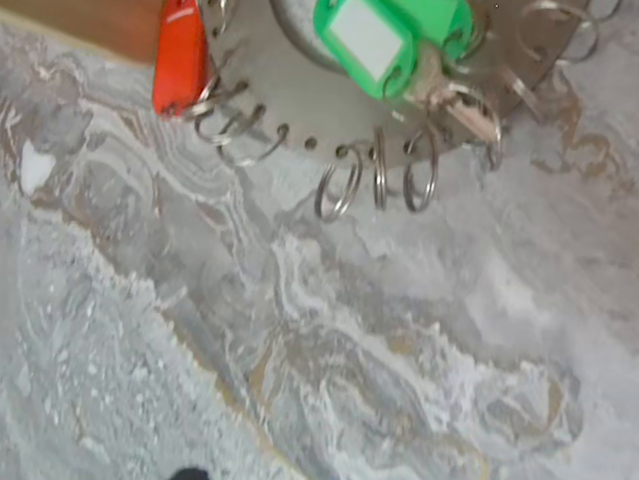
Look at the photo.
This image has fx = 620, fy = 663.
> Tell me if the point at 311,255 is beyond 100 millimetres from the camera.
yes
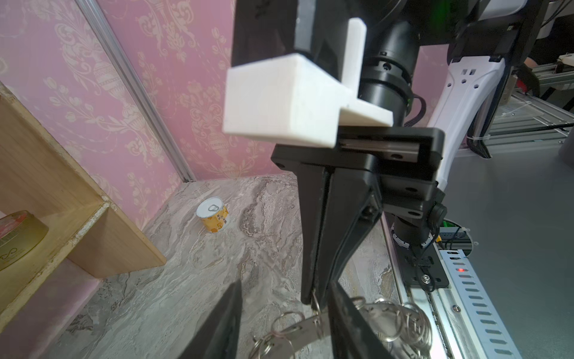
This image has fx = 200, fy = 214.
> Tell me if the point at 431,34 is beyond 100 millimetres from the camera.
yes
